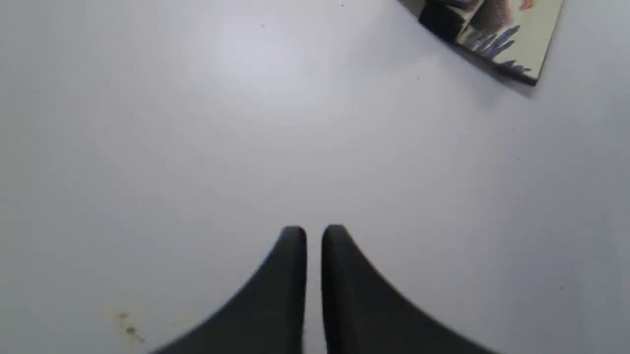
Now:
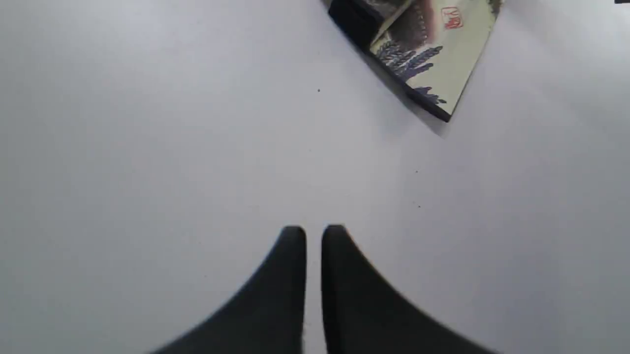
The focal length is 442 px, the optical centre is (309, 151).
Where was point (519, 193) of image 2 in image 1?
[620, 136]
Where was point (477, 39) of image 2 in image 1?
[551, 13]
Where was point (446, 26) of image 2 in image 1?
[520, 8]
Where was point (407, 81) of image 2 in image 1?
[494, 59]
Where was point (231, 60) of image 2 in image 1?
[351, 71]
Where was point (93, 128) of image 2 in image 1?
[270, 132]
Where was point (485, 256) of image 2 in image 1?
[596, 194]
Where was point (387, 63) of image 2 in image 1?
[473, 48]
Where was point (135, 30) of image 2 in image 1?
[285, 64]
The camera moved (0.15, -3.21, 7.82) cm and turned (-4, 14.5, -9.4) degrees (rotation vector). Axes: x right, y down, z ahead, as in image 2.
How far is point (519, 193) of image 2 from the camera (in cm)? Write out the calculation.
Match in image 1: (620, 136)
Lens distortion: small
Without the rotation = (620, 136) rotated by (4, -14.5, 9.4) degrees = (477, 145)
Disparity in y = 145 - 193 = -48 px
Pixels from centre = 145 - 151 = -6 px
Depth = (focal length * move down - pixels from centre * move ahead) / disparity = (442 * (-3.21) - (-6) * 7.82) / (-48) = (-1418.82 - (-46.92)) / (-48) = -1371.9 / (-48) = 28.6 cm
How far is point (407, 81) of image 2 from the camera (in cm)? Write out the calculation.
Match in image 1: (494, 59)
Lens distortion: small
Without the rotation = (494, 59) rotated by (4, -14.5, 9.4) degrees = (389, 55)
Disparity in y = 55 - 81 = -26 px
Pixels from centre = 55 - 151 = -96 px
Depth = (focal length * move down - pixels from centre * move ahead) / disparity = (442 * (-3.21) - (-96) * 7.82) / (-26) = (-1418.82 - (-750.72)) / (-26) = -668.1 / (-26) = 25.7 cm
